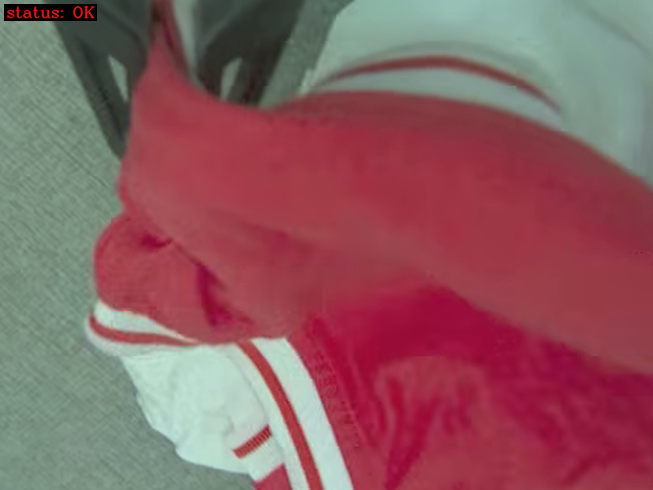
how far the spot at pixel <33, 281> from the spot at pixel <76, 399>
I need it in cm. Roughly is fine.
4 cm
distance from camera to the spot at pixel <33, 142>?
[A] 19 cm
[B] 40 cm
A
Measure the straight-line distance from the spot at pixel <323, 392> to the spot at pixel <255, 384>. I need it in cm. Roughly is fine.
2 cm
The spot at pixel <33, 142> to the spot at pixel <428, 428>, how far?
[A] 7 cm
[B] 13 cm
B
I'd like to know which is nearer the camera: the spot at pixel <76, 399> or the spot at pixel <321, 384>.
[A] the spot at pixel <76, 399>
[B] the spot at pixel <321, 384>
B
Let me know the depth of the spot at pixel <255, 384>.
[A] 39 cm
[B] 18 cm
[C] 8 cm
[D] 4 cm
B
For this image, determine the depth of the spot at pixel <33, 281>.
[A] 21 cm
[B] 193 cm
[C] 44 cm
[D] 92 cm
A
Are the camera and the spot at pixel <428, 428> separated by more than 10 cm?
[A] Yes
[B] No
A
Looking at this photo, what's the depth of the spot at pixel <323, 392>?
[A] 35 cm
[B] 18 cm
B
